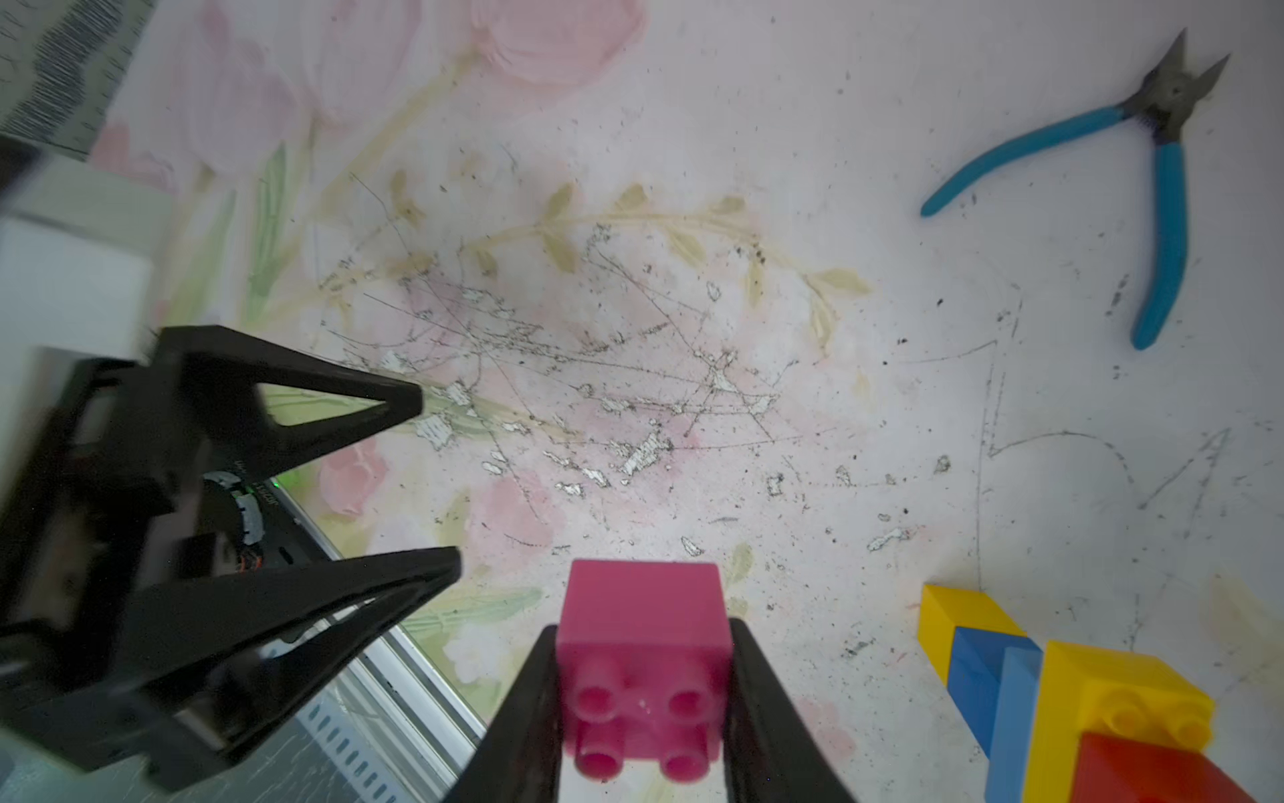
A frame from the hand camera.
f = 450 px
The red toy block at (644, 631) is how far from the camera, in inches? No need to be exact. Just the number.

3

Does a 0.76 in opening suffice to grasp the red toy block at (644, 631) across its width? True or false?

false

